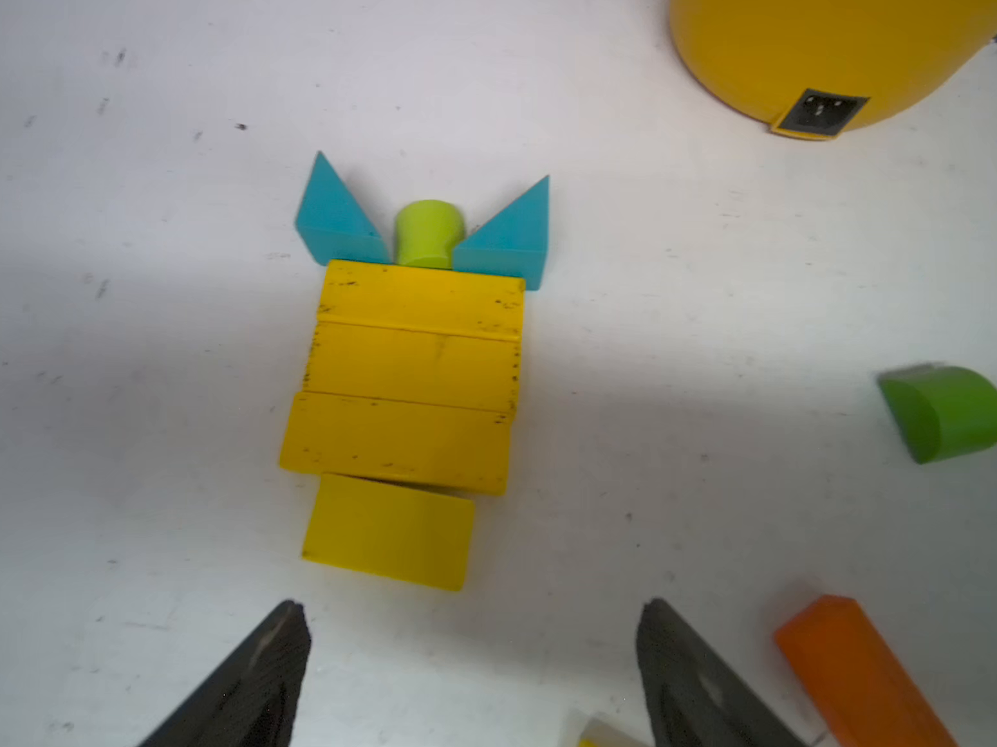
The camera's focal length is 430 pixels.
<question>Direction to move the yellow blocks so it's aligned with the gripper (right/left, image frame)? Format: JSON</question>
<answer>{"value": "right"}</answer>
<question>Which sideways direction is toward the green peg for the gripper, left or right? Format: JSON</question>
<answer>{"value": "left"}</answer>
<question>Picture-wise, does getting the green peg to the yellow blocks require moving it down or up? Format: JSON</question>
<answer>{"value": "down"}</answer>
